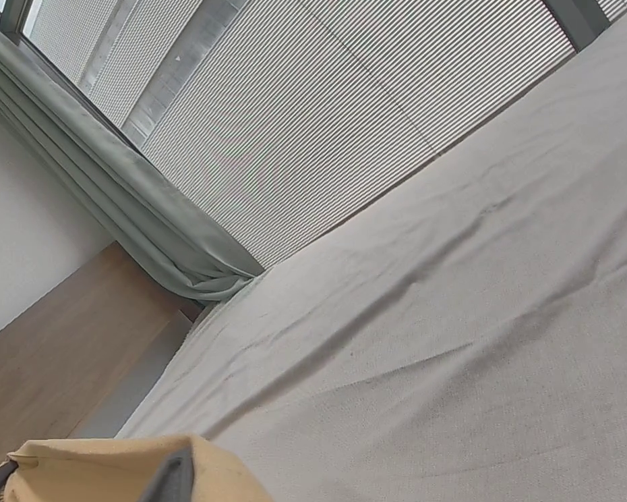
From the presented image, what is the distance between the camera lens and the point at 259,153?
1158 mm

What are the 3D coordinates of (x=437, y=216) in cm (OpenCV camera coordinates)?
(23.6, -6.5, 68.1)

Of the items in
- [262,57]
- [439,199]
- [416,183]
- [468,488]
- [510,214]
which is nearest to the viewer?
[468,488]

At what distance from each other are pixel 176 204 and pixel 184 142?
23.1 cm

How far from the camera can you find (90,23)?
0.99m

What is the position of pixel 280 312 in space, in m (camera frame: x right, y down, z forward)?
(-0.077, 0.146, 0.839)

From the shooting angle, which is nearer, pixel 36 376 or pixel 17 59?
pixel 36 376

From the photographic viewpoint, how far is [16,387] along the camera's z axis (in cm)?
71.2

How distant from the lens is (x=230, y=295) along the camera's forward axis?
1.28 meters

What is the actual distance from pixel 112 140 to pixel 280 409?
1.14 m

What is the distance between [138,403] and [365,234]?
88.9cm

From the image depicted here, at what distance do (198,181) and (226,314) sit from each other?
1.652ft

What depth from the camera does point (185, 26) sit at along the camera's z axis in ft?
3.23

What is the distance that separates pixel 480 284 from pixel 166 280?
3.672 ft

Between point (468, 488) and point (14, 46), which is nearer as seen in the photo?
point (468, 488)

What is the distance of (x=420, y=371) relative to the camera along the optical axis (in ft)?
1.29

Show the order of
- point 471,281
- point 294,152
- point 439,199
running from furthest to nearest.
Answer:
1. point 294,152
2. point 439,199
3. point 471,281

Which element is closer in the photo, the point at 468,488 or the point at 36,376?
the point at 468,488

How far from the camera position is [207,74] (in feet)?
3.46

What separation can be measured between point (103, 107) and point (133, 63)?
23.5 cm

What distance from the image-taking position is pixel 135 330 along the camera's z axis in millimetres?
1124

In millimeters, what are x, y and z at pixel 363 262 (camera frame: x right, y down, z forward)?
(104, 24, 751)

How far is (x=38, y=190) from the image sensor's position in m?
1.12
